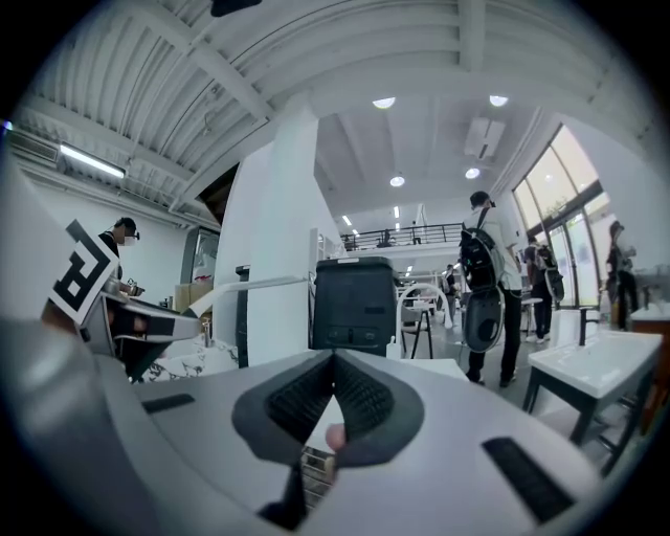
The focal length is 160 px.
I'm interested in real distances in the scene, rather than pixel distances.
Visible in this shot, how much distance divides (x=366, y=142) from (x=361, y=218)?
2862 mm

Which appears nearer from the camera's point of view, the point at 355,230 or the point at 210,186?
the point at 210,186

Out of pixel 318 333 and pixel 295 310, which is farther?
pixel 318 333

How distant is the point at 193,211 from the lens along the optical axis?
6.917ft

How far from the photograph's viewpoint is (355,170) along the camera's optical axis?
4.972 m

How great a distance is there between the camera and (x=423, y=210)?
5.237m

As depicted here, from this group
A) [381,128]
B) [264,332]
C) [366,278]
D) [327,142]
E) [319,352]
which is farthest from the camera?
[327,142]

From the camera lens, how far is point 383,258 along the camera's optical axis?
0.923 metres

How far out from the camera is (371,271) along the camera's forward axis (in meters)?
0.945

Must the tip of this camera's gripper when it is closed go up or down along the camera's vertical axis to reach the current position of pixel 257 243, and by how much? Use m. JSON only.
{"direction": "up", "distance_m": 0.186}

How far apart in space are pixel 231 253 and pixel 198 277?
2.304 feet

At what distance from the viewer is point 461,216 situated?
4.796 metres

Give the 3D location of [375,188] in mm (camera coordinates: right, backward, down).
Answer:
(1466, -5505, -3052)

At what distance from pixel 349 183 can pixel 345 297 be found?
5.834 metres

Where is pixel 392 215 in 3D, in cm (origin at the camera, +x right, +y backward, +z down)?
(217.7, -582.3, -213.7)

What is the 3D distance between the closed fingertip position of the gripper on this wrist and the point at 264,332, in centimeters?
66.5

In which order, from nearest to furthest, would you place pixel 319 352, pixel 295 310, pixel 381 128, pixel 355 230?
pixel 319 352 → pixel 295 310 → pixel 381 128 → pixel 355 230

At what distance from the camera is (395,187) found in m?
5.260

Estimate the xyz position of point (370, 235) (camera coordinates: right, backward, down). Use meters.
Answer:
(1.333, -6.113, -1.374)

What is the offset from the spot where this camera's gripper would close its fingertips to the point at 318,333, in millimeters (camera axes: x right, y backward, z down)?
(-108, -871, 360)

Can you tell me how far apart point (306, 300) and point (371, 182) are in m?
5.859

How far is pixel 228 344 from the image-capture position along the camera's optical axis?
28.46 inches

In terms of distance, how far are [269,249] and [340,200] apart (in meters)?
6.093

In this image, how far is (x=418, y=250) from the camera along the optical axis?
517.7 centimetres

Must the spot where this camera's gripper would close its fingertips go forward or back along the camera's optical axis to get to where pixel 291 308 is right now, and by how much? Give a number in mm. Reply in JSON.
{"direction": "forward", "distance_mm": 616}

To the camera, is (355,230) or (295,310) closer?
(295,310)

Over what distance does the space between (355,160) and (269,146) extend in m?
3.995
